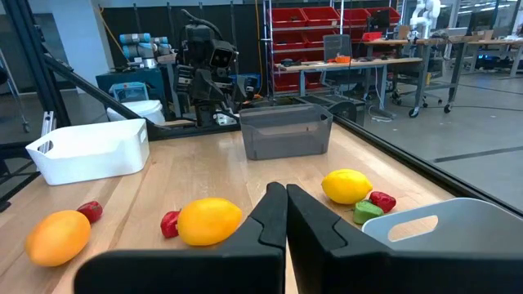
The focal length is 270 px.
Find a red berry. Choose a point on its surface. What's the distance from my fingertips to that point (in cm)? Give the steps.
Where the fingertips would meet: at (289, 193), depth ≈ 10.9 cm
Red berry: at (169, 220), depth ≈ 35.2 cm
Ahead = object depth - fingertip depth = 35.2 - 10.9 = 24.3 cm
Right of the fingertips ≈ -13.5 cm
Down from the fingertips ≈ 7.8 cm
Total distance = sqrt(ahead^2 + right^2 + down^2) = sqrt(24.3^2 + (-13.5)^2 + 7.8^2) = 28.9 cm
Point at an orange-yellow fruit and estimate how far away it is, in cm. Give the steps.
Pixel: (57, 239)
Opposite edges: (40, 221), (74, 255)
Size in the image = sqrt((74 - 40)^2 + (255 - 221)^2) = 48 px
Physical size ≈ 5.6 cm
Distance = focal length * physical size / size in the image = 270 * 5.6 / 48 = 31.5 cm
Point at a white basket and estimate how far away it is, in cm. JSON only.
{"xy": [476, 228], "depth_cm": 25.3}
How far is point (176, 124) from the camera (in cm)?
78.3
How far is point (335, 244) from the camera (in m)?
0.06
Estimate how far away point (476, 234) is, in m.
0.26
